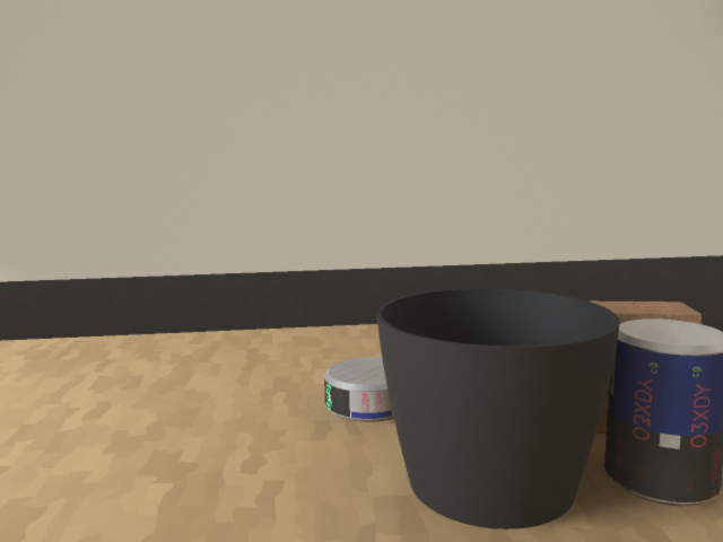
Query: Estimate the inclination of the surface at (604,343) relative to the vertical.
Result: Roughly 4 deg
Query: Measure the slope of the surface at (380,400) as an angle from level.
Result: Roughly 90 deg
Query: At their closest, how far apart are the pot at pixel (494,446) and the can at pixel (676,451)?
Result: Roughly 6 mm
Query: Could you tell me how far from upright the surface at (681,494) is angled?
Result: Roughly 0 deg
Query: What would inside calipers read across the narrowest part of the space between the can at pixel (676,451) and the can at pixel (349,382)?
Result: Roughly 172 mm
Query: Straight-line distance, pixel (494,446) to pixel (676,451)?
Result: Roughly 130 mm
